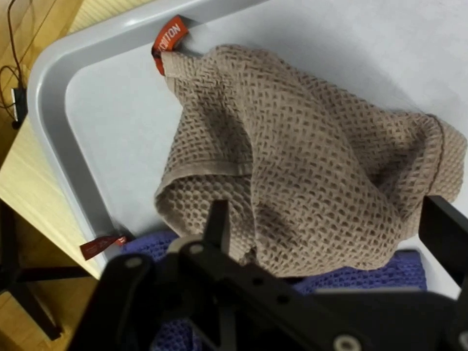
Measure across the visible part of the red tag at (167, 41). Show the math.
True size ≈ 3.3 cm
Endpoints: (155, 63), (181, 19)
Size in the image = sqrt((181 - 155)^2 + (63 - 19)^2) = 51 px
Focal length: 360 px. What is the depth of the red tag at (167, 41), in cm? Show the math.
Distance = focal length * true size / size in the image = 360 * 3.3 / 51 = 23.3 cm
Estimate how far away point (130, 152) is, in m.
0.28
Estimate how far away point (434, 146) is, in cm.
18.4
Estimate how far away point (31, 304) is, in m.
1.39
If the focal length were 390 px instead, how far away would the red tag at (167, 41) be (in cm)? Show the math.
Distance = focal length * true size / size in the image = 390 * 3.3 / 51 = 25.2 cm
